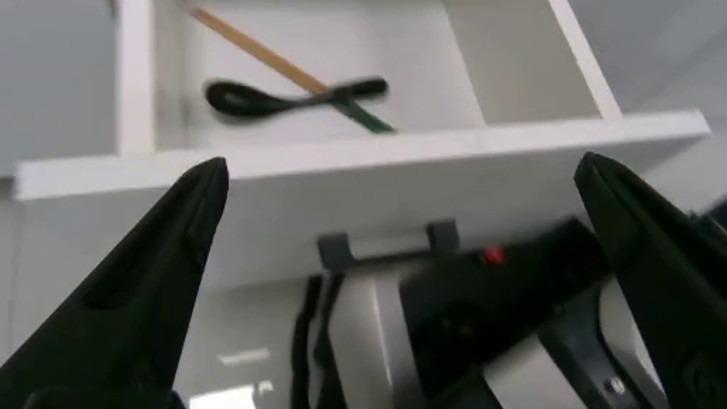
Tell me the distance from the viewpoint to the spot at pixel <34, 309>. I'd say 65.8 centimeters.
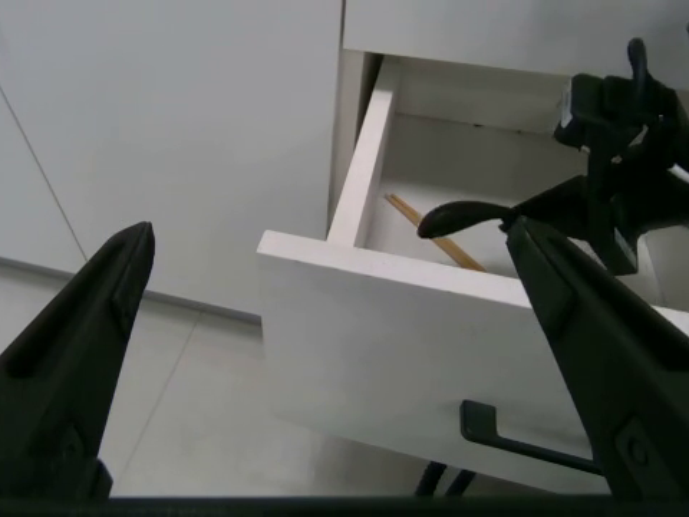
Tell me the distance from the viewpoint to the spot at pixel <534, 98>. I'd say 60.3 centimeters.
